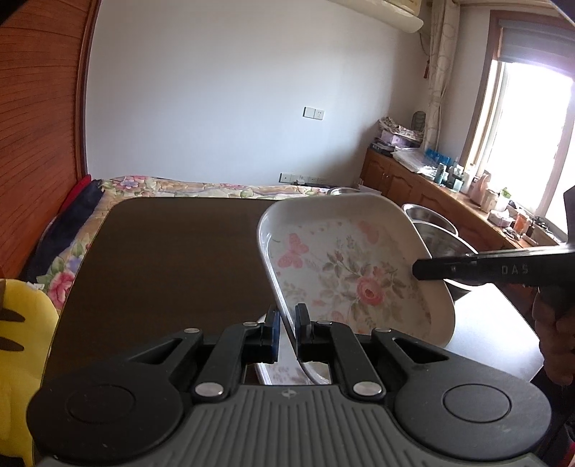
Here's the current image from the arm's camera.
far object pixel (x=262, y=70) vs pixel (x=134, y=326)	pixel (x=262, y=70)
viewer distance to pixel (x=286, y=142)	6.7 feet
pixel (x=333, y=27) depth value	5.0 feet
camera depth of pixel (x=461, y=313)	1.1 feet
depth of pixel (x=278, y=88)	5.8 feet
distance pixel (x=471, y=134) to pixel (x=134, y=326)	7.2 feet
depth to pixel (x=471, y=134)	5.0 feet
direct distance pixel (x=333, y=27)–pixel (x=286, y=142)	3.5 feet
